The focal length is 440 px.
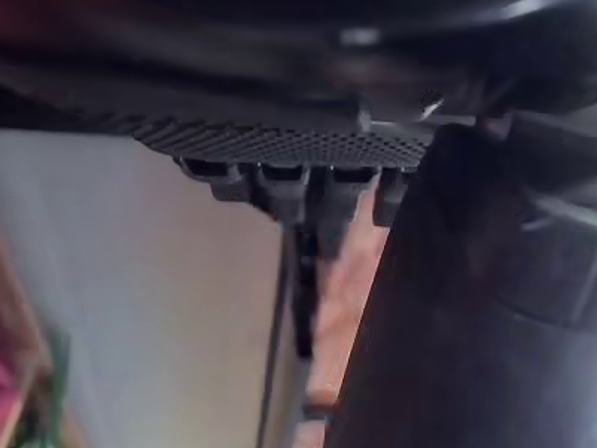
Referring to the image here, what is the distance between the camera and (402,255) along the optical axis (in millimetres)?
57

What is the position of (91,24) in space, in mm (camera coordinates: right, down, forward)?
(-20, -19, 48)

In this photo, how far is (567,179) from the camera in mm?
46

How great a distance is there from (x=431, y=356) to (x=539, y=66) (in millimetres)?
34

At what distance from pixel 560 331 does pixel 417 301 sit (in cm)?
1.6

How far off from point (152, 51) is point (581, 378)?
0.06m

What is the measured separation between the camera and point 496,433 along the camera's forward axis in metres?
0.05

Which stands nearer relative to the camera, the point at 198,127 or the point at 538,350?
the point at 538,350

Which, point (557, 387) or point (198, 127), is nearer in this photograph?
point (557, 387)

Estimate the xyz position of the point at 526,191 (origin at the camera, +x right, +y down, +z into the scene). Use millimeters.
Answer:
(24, -3, 45)

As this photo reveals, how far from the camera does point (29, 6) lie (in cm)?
4.8

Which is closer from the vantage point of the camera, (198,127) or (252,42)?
(252,42)

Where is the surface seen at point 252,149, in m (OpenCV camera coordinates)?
(-0.008, -0.013, 0.083)

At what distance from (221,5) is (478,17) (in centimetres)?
2.4

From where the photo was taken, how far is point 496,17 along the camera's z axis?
1.66 inches

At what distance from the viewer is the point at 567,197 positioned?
4.6cm

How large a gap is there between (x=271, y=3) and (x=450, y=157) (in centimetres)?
2.5

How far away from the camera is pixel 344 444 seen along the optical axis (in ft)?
0.21

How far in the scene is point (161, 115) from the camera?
6.1cm

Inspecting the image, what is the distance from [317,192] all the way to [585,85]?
0.09m

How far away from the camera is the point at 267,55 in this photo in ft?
0.16
